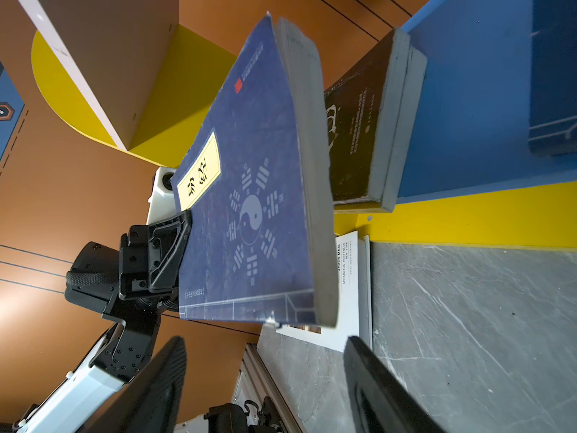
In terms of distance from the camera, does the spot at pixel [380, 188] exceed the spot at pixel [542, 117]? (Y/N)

Y

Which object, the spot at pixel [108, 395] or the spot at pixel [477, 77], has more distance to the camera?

spot at pixel [108, 395]

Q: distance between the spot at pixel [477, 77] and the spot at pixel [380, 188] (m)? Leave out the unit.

0.095

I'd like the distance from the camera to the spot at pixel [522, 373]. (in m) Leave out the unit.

0.233

